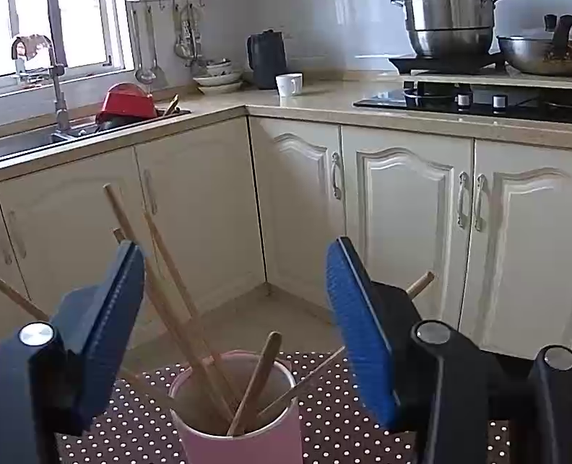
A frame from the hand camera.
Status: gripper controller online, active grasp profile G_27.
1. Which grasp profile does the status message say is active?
The active grasp profile is G_27.
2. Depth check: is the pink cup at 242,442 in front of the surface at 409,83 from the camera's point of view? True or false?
true
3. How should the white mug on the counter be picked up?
Grip it gently by its handle or sides and keep it upright in case there is liquid inside.
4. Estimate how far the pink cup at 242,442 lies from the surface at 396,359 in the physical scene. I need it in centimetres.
22 centimeters
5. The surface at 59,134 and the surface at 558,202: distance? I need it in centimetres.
160 centimeters
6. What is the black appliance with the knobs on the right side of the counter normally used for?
Cooking food
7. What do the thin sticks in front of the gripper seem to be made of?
They seem to be made of wood.
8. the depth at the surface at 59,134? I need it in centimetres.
144 centimeters
